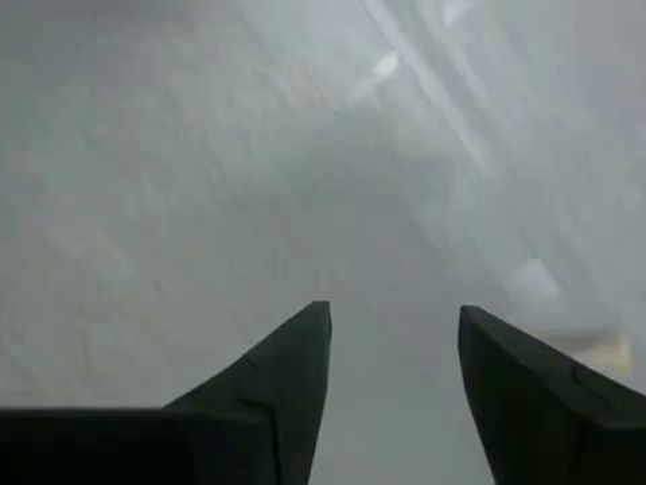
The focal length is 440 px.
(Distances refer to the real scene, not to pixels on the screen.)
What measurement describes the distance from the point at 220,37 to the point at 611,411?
10.88 inches

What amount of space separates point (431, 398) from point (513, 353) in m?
0.256

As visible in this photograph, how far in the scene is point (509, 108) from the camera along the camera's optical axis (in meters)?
0.260

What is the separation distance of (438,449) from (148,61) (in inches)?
13.00

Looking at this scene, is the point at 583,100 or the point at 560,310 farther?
the point at 560,310

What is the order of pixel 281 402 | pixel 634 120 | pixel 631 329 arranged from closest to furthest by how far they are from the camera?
pixel 281 402 < pixel 634 120 < pixel 631 329

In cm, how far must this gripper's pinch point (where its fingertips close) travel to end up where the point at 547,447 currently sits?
4.8

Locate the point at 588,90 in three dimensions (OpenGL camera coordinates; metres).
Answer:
(0.162, 0.092, -0.253)

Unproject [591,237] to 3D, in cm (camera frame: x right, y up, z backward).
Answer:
(17.6, 0.3, -27.3)

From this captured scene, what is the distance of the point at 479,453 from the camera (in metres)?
0.317

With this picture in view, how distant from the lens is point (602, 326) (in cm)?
28.5

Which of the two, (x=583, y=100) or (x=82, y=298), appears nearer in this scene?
(x=583, y=100)

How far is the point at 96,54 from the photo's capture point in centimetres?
27.7

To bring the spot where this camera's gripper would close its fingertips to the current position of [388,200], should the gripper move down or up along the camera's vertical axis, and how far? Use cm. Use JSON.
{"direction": "up", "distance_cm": 4.6}

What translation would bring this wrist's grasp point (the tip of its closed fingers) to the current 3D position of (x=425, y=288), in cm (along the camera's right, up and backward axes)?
(5.1, -1.2, -18.4)

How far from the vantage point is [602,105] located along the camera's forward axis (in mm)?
254

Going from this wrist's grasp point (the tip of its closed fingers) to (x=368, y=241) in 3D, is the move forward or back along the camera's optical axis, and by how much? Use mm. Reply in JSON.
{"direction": "forward", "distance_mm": 180}

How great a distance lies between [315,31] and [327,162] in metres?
0.077

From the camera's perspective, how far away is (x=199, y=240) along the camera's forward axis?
0.978 ft

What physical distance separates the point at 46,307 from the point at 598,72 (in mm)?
394

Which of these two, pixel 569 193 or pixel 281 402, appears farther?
pixel 569 193

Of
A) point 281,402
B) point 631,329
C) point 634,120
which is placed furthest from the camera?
point 631,329

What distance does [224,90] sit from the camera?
0.901 ft

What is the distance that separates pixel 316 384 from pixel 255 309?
0.733 feet

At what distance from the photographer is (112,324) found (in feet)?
1.043

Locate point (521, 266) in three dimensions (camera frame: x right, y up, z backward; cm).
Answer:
(13.2, -1.6, -28.1)

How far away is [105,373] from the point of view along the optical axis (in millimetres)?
328
